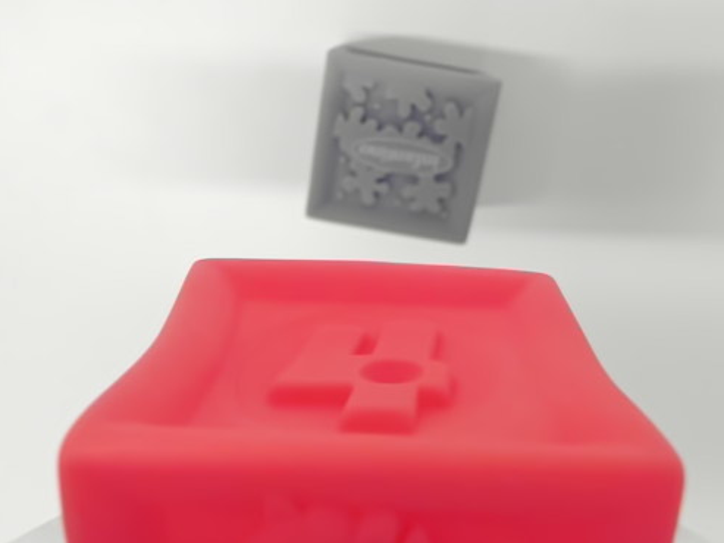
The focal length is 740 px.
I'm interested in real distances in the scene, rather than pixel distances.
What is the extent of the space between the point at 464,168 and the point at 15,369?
0.694ft

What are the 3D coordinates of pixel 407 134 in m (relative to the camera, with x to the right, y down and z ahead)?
(0.015, -0.044, 0.236)

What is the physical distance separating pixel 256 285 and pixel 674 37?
22.9cm

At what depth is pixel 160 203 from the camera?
0.297 m

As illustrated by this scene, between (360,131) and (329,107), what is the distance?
1.2 cm

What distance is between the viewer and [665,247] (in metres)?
0.293

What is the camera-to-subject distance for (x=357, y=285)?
0.337ft

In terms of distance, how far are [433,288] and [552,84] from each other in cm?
19.7

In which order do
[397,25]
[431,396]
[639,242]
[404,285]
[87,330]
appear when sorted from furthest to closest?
1. [87,330]
2. [639,242]
3. [397,25]
4. [404,285]
5. [431,396]

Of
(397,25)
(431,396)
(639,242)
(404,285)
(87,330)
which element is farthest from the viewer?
(87,330)

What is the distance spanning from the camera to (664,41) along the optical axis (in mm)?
270

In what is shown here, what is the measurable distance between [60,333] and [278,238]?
101 millimetres

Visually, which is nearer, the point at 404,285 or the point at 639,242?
the point at 404,285

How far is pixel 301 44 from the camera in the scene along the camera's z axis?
27.6 centimetres

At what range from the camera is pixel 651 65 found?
273 millimetres

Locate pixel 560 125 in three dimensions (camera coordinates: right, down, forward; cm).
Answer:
(7.5, -5.6, 28.1)

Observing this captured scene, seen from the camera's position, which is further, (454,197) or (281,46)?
(281,46)

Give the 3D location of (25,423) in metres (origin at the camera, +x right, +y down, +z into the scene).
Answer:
(-0.145, 0.066, 0.329)

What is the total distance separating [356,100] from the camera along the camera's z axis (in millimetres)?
234

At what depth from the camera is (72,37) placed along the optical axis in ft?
0.917

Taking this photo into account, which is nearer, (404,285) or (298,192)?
(404,285)

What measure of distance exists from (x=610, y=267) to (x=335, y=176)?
0.409 ft

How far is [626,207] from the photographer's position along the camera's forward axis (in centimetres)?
28.9
